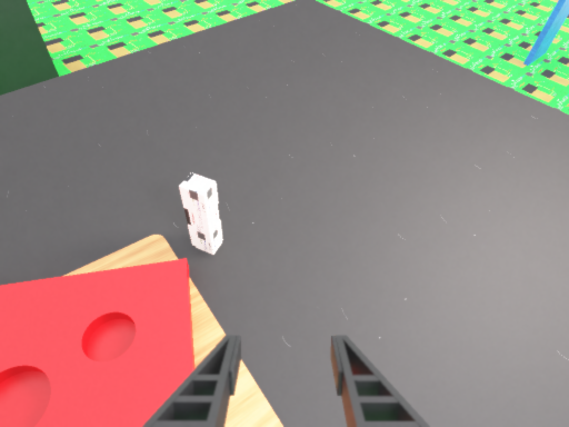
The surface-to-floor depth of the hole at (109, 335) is 13 mm.
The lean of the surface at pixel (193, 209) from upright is 0 deg.
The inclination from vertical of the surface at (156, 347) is 90 deg.
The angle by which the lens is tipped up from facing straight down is 41 deg.
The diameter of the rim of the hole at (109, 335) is 40 mm.
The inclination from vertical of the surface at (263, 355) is 90 deg.
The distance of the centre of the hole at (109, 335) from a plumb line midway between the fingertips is 147 mm.
